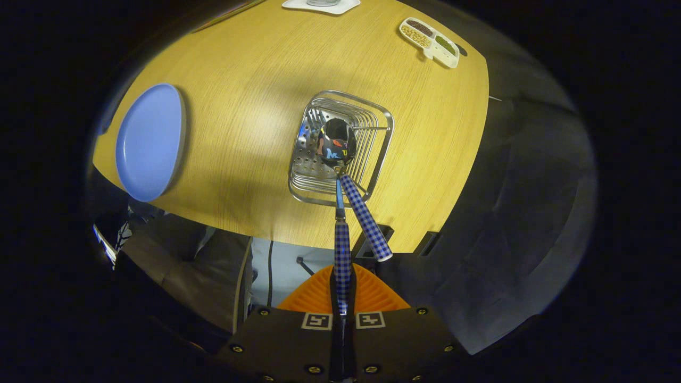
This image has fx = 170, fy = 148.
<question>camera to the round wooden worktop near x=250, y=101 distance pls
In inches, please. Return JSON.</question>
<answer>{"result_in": 7}</answer>
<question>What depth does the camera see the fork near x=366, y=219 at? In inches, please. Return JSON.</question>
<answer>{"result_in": 5}</answer>
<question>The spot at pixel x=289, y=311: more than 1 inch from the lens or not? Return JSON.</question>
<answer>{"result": true}</answer>
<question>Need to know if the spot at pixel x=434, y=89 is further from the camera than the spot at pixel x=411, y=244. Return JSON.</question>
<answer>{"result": false}</answer>
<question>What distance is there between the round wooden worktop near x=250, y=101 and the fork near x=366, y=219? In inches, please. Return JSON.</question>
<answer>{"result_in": 9}</answer>
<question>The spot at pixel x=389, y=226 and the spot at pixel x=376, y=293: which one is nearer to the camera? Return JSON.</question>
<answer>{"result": "spot at pixel x=376, y=293"}</answer>
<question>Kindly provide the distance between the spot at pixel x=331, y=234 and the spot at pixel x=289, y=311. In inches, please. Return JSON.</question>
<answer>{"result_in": 10}</answer>
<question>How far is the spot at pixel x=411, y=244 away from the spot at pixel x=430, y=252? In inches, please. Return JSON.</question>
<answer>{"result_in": 3}</answer>
